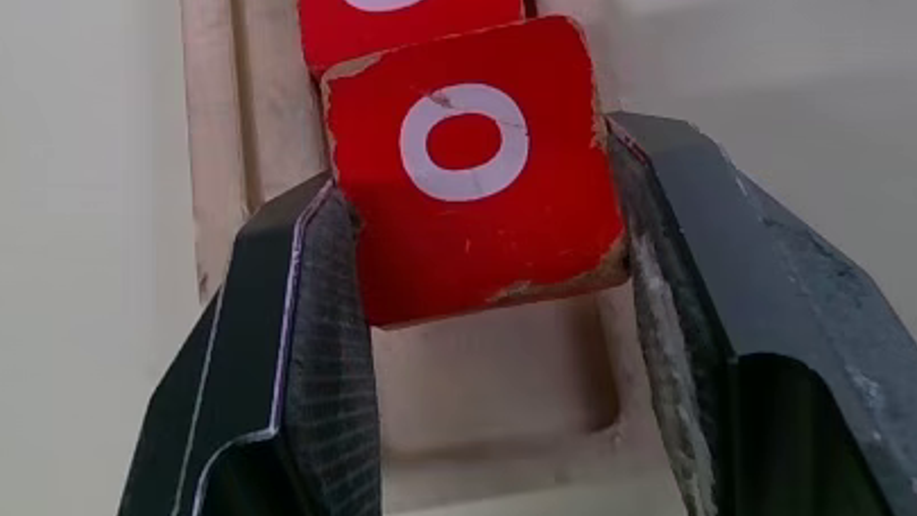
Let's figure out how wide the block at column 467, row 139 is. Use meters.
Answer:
0.028 m
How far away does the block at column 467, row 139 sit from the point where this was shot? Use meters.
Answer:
0.096 m
